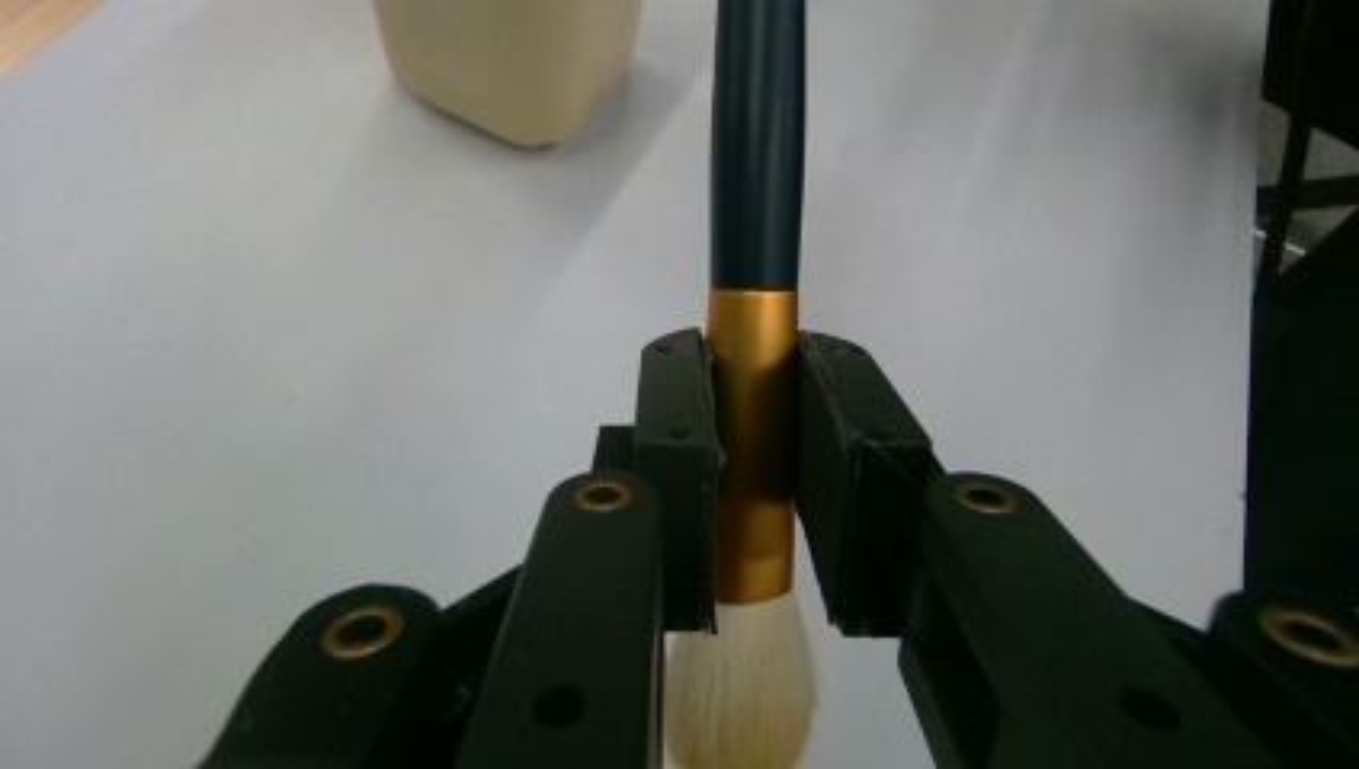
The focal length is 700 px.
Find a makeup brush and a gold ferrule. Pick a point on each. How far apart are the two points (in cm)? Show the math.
Makeup brush: pixel (738, 677), depth ≈ 9.2 cm
Gold ferrule: pixel (751, 315), depth ≈ 8.6 cm
Offset in the image plane ≈ 4.8 cm
Depth offset = 9.2 − 8.6 = 0.6 cm
Straight-line distance = √(offset in the image plane² + depth offset²) = √(4.8² + 0.6²) = 4.8 cm
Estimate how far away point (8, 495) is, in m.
0.202
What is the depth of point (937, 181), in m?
0.316
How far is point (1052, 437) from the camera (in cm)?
27.3
